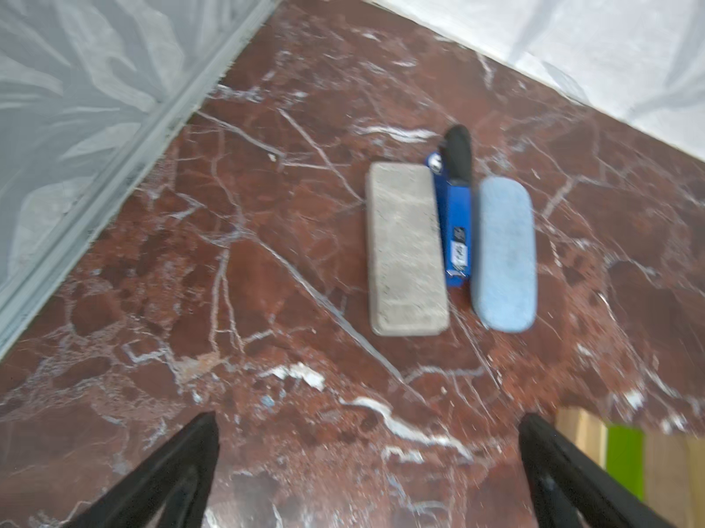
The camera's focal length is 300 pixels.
From the camera, how far is the spot at (683, 291)? (Unit: mm) A rough figure will do. Just the number.

340

From the camera, how far is the spot at (185, 400)? (Unit: mm) A rough figure will do. Just the number.

253

From the camera, how far is the spot at (315, 29)? (Unit: mm) A rough figure will do. Just the number.

400

From the camera, how far is the spot at (140, 496)? (Unit: mm) A rough figure will do. Just the number.

68

From the camera, how far is the spot at (199, 394)? (Unit: mm) A rough figure will do. Just the number.

255

